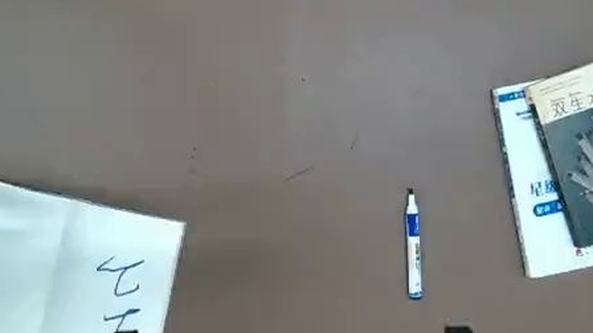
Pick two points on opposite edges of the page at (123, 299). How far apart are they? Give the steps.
Actual size ≈ 14.0 cm
Endpoints: (53, 284), (167, 309)
Apparent size = sqrt((167 - 53)^2 + (309 - 284)^2) = 117 px
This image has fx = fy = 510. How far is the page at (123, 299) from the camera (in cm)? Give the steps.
Distance = focal length * actual size / apparent size = 510 * 14.0 / 117 = 61.0 cm
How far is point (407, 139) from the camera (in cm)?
62.8
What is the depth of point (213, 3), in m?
0.615
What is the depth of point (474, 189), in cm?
63.2
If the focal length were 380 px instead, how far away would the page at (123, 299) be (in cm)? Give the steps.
Distance = focal length * actual size / apparent size = 380 * 14.0 / 117 = 45.5 cm
